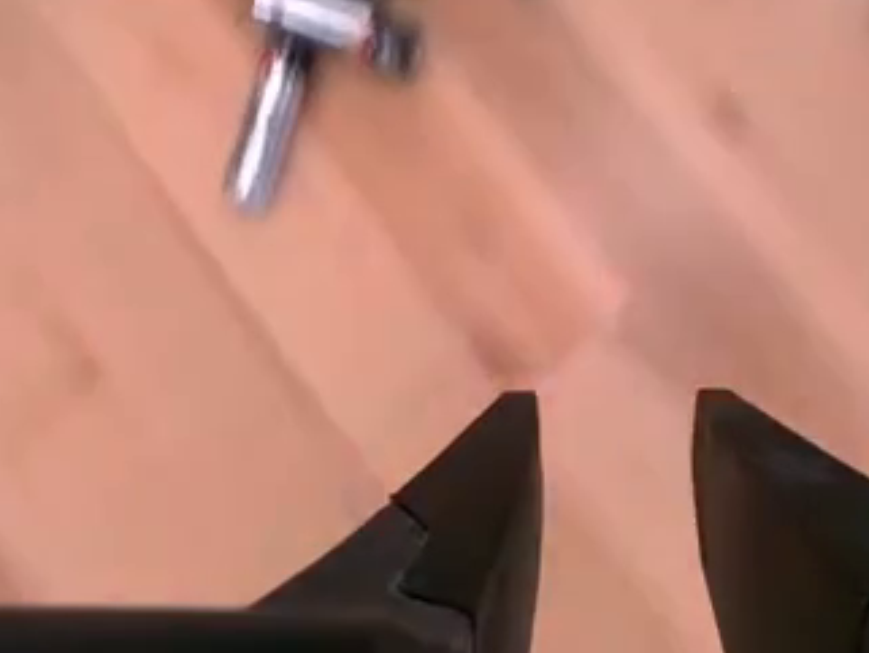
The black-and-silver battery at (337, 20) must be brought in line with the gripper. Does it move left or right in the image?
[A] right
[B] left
[A]
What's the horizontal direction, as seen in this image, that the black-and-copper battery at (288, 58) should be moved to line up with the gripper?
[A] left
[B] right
[B]
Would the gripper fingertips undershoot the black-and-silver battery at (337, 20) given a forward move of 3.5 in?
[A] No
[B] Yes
[B]
